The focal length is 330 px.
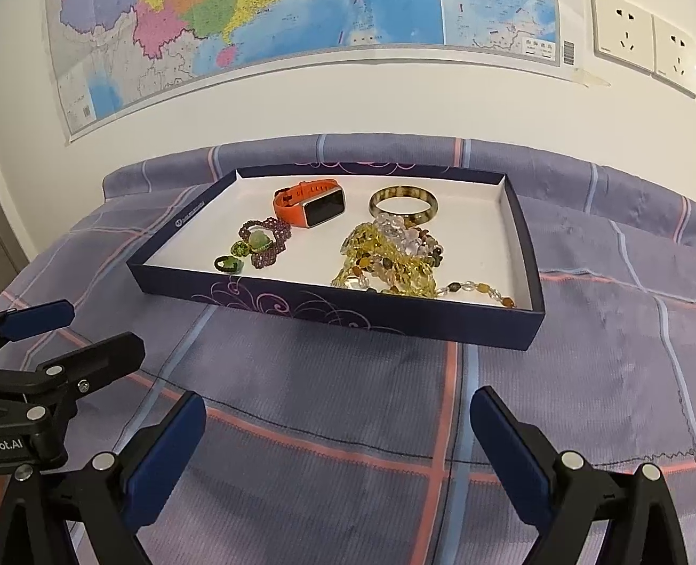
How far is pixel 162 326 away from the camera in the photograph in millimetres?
208

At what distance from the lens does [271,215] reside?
30.5 cm

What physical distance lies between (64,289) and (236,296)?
24.7cm

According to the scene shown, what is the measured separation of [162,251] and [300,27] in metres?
0.302

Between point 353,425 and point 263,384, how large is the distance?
5.5 cm

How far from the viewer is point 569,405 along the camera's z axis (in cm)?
13.3

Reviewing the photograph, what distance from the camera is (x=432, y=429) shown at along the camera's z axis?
138mm

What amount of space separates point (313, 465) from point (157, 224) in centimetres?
33.3

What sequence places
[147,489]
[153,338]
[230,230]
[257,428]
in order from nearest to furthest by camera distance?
[147,489]
[257,428]
[153,338]
[230,230]

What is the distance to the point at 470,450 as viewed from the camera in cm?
12.6

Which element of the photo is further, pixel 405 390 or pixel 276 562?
pixel 405 390

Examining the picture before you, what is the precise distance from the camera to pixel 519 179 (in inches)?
12.67

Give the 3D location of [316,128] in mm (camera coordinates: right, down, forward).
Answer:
(-39, -198, 386)

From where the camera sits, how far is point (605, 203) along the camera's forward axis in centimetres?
29.5

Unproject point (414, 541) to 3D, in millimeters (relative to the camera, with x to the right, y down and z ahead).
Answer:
(28, 102, 98)

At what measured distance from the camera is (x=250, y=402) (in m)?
0.157

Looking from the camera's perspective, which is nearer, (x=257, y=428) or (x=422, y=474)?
(x=422, y=474)

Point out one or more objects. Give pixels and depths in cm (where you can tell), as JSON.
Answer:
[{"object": "orange smartwatch", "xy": [311, 203], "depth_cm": 26.7}, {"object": "shallow dark blue box", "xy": [335, 309], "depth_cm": 18.4}, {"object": "brown bangle", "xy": [404, 206]}]
